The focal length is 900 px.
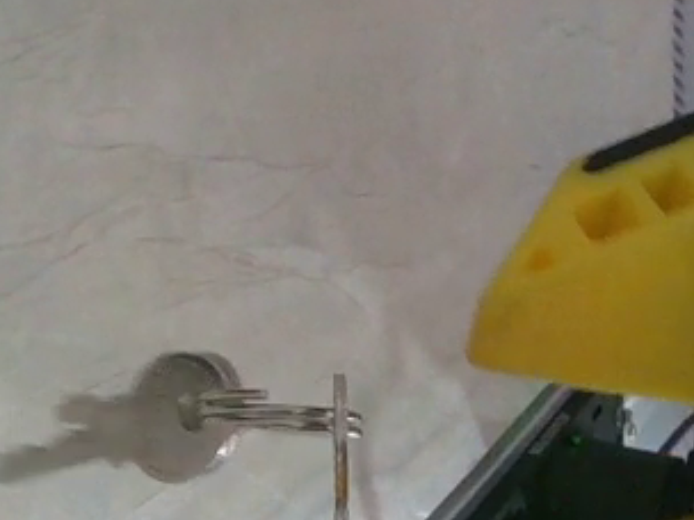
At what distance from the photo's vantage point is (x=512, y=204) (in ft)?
1.36

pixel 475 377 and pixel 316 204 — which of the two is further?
pixel 475 377

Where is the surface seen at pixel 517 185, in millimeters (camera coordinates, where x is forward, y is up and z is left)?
(417, 34, -78)

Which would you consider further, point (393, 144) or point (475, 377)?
point (475, 377)

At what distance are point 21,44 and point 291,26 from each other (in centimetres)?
9.6

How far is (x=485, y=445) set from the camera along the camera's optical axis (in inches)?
16.30

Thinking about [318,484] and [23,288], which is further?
[318,484]

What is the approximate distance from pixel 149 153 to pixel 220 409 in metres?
0.08

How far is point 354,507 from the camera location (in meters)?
0.33

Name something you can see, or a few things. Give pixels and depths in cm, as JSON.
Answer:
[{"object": "tiny thin silvery metal key", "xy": [174, 423], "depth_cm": 24.5}]

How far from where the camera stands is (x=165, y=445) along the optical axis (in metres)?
0.24

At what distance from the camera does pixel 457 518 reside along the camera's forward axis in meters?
0.40

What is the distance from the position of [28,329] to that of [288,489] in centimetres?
11.9

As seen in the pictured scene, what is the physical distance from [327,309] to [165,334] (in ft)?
0.24

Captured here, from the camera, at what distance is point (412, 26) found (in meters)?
0.33

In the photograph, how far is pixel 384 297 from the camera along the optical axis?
0.33 meters

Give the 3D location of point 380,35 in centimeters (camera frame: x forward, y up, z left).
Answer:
(31.2, 7.8, -1.1)

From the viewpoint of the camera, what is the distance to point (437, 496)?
1.243ft
